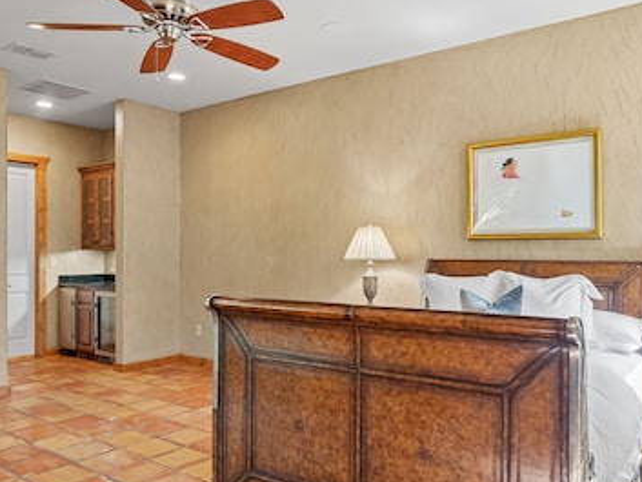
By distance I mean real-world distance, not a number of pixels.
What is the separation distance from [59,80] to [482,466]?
5.12m

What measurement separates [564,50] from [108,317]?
5.32 m

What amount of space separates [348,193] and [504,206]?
1478mm

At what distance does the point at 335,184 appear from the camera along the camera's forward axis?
5072 millimetres

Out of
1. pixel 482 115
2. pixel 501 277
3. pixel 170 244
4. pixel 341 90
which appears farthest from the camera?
pixel 170 244

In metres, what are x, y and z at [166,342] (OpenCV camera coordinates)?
(-1.69, 1.13, 6.25)

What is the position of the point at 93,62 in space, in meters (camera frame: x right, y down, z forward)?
(-1.88, -1.48, 4.80)

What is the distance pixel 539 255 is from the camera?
384cm

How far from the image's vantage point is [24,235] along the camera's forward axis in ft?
22.1

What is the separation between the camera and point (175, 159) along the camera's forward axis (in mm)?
6409

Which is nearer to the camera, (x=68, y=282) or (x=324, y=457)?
(x=324, y=457)

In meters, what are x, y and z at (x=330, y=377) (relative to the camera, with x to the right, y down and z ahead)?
(0.04, 0.52, 2.14)

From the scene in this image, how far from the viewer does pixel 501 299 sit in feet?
10.6

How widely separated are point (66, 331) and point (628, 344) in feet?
20.0

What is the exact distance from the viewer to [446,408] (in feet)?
6.02

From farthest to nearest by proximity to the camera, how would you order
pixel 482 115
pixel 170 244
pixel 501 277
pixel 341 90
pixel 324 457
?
1. pixel 170 244
2. pixel 341 90
3. pixel 482 115
4. pixel 501 277
5. pixel 324 457

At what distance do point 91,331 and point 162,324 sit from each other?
926mm

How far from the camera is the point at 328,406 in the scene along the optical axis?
2150 mm

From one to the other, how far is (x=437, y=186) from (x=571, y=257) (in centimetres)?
118

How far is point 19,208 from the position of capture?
21.9 ft

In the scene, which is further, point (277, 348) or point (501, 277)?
point (501, 277)

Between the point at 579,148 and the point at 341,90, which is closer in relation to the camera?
the point at 579,148

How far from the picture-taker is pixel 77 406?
4596 mm
